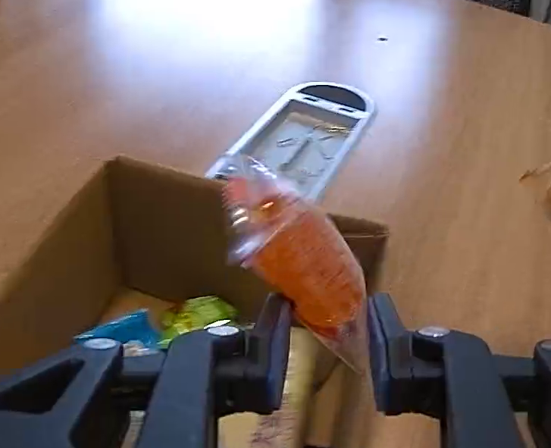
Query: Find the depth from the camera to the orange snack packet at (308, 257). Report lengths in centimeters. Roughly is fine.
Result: 14 centimeters
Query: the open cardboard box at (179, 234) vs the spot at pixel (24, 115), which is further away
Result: The spot at pixel (24, 115)
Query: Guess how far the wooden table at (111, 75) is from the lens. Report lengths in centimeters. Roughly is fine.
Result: 58 centimeters
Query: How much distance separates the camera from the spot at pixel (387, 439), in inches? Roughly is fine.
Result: 11 inches
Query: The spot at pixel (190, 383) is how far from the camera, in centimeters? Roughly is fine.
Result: 9 centimeters
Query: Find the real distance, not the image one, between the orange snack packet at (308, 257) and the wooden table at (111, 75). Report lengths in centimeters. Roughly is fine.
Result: 51 centimeters
